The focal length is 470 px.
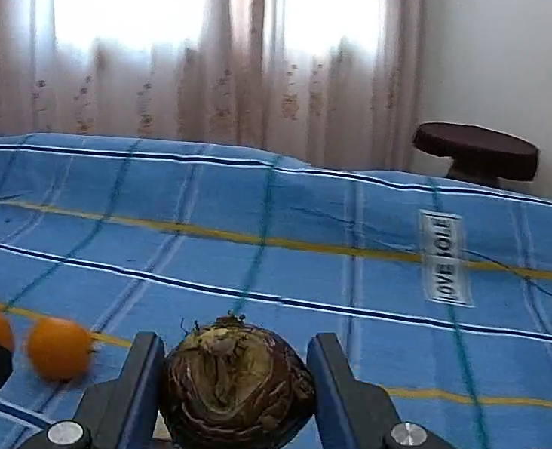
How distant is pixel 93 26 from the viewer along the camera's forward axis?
113.5 centimetres

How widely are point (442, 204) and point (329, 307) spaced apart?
151mm

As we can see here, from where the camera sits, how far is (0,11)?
896 millimetres

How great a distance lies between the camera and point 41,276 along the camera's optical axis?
32.5cm

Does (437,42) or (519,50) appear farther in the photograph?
(437,42)

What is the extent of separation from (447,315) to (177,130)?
1253 mm

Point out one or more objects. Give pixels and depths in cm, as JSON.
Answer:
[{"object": "dark brown wrinkled fruit", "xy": [237, 389], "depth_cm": 10.2}]

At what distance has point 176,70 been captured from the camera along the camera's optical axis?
137.3cm

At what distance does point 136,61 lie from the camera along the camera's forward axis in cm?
125.9

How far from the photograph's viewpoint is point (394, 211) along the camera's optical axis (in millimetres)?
389

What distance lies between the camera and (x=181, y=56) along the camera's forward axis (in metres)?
1.38

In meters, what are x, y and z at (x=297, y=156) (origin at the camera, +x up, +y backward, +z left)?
(0.272, -1.849, -0.088)

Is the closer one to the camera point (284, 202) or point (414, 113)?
point (284, 202)

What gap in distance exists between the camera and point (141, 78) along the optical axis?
1.28 m

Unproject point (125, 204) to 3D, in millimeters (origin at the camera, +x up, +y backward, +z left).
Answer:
(20, -431, 145)

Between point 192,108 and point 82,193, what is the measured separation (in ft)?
3.55

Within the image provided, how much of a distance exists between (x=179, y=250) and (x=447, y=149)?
1785mm

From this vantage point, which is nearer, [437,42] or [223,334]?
[223,334]
